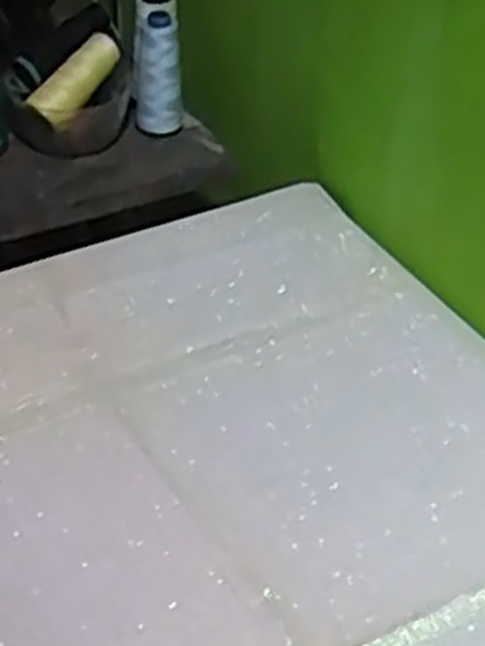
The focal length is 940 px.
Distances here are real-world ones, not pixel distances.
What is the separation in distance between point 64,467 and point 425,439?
0.820 feet

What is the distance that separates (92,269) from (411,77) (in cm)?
28.5

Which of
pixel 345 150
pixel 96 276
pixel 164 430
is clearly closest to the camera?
pixel 164 430

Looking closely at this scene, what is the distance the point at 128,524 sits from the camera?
59.9 centimetres

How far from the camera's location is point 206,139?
95.2 cm

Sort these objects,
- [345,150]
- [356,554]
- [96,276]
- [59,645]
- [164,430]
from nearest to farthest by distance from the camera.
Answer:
[59,645] → [356,554] → [164,430] → [96,276] → [345,150]

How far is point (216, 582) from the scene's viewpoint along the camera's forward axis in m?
0.567

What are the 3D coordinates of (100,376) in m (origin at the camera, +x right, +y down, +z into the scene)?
(-0.105, 0.039, 0.691)

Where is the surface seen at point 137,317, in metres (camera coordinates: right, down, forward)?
(-0.082, -0.004, 0.734)

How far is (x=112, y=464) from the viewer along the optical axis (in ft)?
2.090

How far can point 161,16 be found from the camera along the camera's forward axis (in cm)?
86.5

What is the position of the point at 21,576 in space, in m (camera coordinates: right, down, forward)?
(-0.136, 0.156, 0.560)

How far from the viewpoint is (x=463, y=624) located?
21.76 inches

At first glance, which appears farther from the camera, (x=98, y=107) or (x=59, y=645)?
(x=98, y=107)

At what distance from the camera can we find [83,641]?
0.528 meters

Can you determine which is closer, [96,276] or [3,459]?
[3,459]

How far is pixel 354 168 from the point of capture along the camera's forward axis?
2.744ft

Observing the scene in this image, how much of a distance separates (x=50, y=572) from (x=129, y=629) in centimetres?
6.5

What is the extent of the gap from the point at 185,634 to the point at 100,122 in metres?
0.516

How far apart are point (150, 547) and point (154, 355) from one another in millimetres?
171

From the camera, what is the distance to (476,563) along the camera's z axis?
58.5 centimetres

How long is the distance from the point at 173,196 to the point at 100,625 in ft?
1.555

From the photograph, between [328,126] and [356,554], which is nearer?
[356,554]
